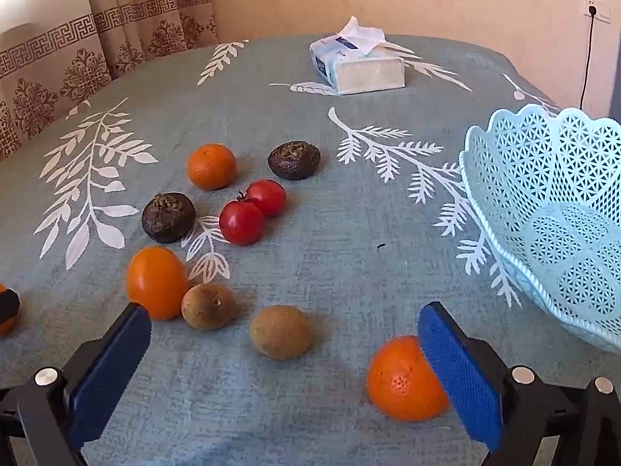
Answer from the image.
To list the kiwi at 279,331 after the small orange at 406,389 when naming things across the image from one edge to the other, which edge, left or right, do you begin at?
right
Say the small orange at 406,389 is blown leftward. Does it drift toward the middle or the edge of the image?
the middle
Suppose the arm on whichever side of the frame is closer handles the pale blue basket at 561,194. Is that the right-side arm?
yes
